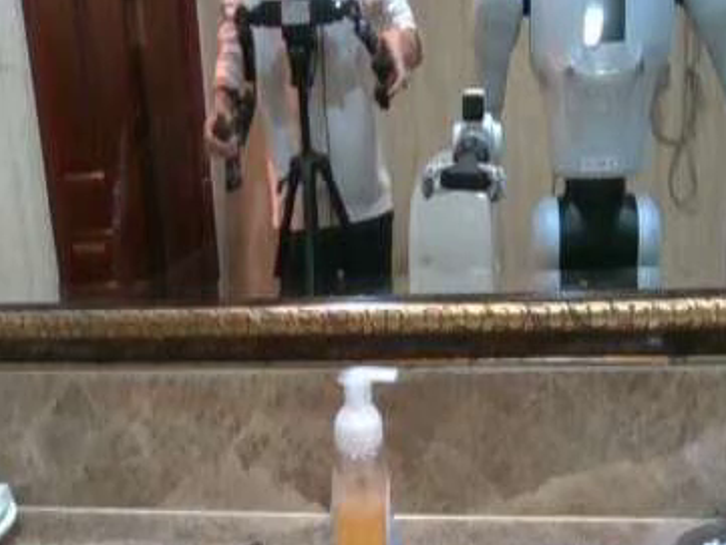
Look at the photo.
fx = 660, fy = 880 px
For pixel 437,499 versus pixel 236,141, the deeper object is pixel 236,141.
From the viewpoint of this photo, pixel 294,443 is 0.661 m away.
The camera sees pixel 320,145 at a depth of 1.698 m.
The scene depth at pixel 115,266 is 2.069 m.
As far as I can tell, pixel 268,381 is 0.659 m from the camera.
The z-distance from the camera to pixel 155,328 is 0.666 m.
